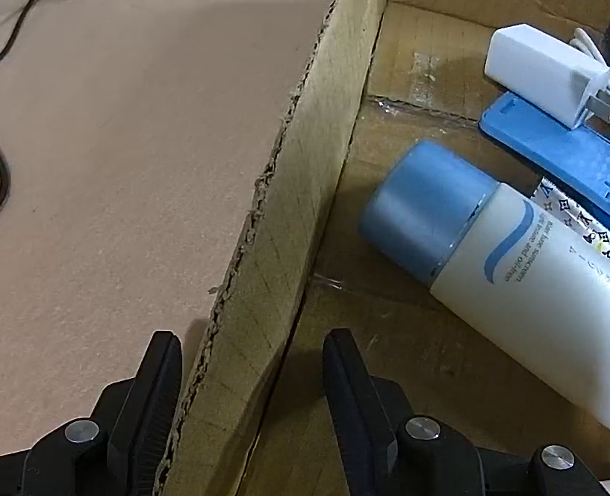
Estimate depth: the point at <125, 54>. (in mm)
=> 198
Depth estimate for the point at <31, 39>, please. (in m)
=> 0.207
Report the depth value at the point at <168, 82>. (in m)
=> 0.189
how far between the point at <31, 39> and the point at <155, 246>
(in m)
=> 0.165
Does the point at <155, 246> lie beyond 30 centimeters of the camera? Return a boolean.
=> false
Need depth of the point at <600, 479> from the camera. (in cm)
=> 11.3
